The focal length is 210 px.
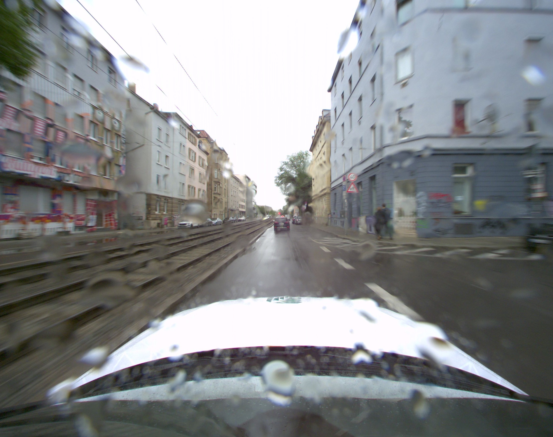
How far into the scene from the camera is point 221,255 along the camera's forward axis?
27.3 ft

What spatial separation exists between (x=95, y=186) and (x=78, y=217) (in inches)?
122

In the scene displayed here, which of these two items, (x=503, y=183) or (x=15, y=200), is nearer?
(x=503, y=183)

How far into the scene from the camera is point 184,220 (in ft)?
96.6

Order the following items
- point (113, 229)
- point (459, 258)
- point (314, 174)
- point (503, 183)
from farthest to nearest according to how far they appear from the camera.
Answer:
1. point (314, 174)
2. point (113, 229)
3. point (503, 183)
4. point (459, 258)

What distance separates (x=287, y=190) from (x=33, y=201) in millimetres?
48705

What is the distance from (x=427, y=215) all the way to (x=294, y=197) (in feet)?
154

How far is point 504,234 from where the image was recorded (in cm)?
1078

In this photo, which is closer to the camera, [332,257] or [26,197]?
[332,257]

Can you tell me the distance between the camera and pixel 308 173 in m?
52.5

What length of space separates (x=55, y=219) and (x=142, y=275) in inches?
744

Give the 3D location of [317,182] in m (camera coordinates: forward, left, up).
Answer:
(37.14, -7.34, 6.23)

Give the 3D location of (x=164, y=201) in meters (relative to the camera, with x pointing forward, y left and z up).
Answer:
(31.89, 16.61, 2.48)

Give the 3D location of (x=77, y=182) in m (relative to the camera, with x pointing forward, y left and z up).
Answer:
(18.63, 17.14, 3.05)

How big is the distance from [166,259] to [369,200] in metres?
12.8

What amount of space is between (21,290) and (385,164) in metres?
14.9

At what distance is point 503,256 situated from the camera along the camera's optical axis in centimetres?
706

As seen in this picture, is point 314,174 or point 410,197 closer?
point 410,197

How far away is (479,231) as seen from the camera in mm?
10839

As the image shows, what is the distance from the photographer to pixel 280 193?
53.5 m

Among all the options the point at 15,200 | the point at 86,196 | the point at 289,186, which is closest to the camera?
the point at 15,200

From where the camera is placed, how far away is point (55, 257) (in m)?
8.19

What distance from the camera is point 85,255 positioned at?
825 centimetres
